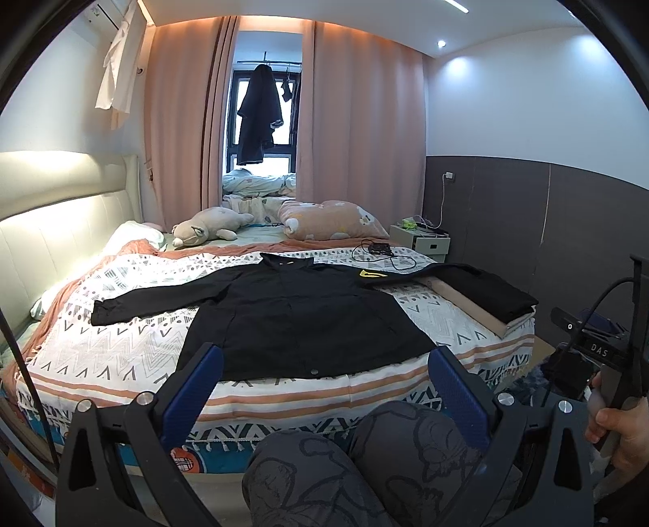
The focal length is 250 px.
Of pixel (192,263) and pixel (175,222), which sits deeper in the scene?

pixel (175,222)

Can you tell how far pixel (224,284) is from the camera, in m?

approximately 0.8m

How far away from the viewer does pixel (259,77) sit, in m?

approximately 1.7m

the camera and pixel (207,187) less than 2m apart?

yes

